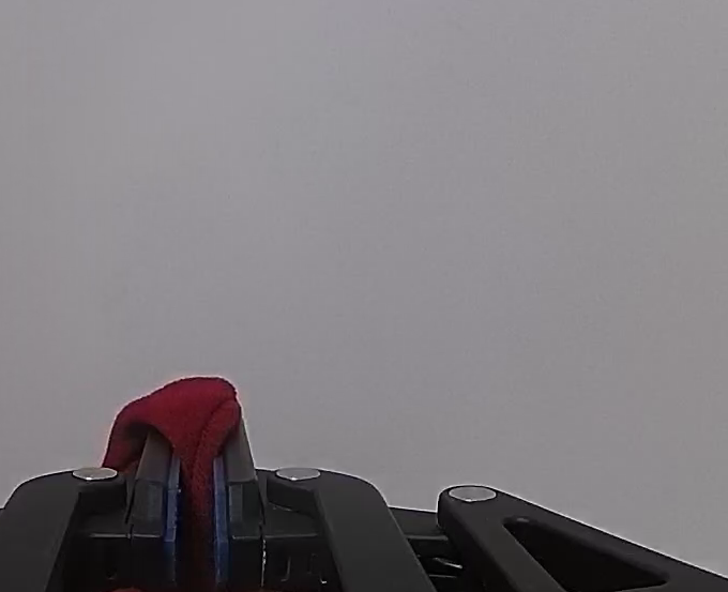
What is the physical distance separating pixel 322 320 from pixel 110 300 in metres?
0.165

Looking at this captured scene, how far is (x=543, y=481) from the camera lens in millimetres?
565

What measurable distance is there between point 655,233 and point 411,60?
0.661ft

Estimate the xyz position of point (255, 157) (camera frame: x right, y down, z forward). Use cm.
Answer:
(-7.5, -9.6, 56.2)

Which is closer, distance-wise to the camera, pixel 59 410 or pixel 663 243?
pixel 663 243

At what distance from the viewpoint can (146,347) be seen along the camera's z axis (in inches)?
23.56

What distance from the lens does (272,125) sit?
0.557m

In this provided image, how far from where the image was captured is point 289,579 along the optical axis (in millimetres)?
91

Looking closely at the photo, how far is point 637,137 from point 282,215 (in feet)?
0.826

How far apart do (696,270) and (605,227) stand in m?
0.072

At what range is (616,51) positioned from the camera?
1.673 feet

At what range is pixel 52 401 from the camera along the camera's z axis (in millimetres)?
622

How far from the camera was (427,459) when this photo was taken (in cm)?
57.6

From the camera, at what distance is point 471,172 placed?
1.771 feet

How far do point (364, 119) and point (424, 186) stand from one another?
6.1 centimetres

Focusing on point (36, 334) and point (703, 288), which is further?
point (36, 334)

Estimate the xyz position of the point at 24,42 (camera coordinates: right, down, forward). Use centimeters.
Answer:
(-26.2, -20.1, 57.9)

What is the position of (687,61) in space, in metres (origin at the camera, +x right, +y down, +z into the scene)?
(0.224, -0.150, 0.502)

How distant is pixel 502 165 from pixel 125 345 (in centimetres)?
30.8

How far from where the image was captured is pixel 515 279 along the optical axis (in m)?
0.546

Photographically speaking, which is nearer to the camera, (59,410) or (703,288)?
(703,288)
